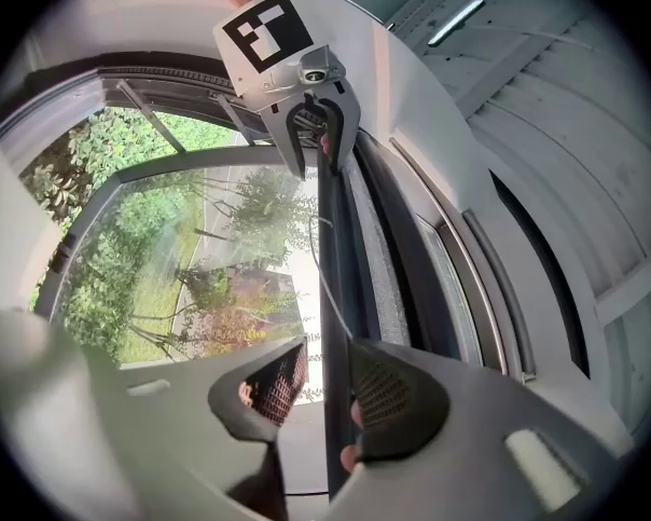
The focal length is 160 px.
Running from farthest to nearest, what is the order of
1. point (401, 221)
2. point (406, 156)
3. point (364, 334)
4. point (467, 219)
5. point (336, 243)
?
point (467, 219), point (406, 156), point (401, 221), point (336, 243), point (364, 334)

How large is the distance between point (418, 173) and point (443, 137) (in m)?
0.26

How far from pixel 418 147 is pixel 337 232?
0.49 m

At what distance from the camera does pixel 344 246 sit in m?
0.14

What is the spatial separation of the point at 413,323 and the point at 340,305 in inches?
2.84

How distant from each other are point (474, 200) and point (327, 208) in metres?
0.82

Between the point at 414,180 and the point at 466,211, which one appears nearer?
the point at 414,180

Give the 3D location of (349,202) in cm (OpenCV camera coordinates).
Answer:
(2.5, -6.1, 16.6)

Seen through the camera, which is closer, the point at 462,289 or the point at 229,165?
the point at 229,165

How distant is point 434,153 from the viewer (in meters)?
0.41

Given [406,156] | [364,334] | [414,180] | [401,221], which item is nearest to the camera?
[364,334]

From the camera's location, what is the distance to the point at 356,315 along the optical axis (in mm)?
122

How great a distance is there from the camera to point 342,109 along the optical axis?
0.14 m

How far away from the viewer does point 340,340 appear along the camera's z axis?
112 mm

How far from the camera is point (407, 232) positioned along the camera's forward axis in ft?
0.54

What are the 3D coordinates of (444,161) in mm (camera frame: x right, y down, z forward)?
(401, -334, 429)

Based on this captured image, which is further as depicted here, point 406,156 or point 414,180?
point 414,180

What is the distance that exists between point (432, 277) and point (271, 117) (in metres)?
0.23

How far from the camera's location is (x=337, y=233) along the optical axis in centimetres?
14.7

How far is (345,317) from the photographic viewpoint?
0.12 m

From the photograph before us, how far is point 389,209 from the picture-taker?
0.603ft

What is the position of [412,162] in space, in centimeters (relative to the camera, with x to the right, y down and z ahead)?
(19.9, -22.6, 31.7)

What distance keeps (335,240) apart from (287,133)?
13.3 cm
